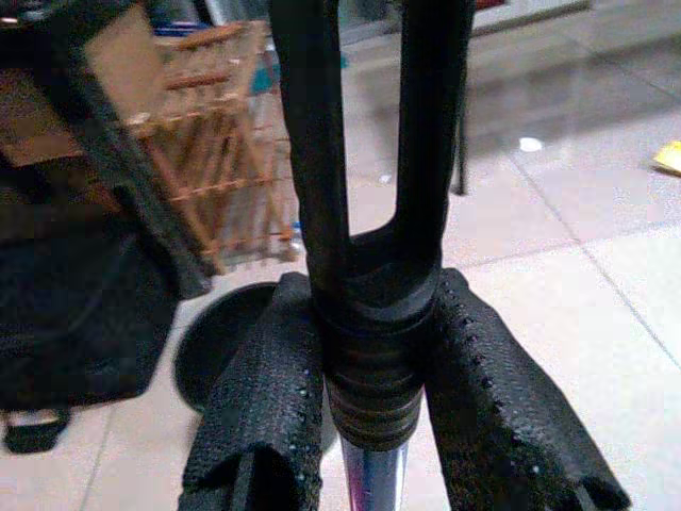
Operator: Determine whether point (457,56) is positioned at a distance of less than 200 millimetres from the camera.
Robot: yep
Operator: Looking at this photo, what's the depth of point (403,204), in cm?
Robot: 7.1 centimetres
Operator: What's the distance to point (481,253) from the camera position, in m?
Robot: 0.993 metres
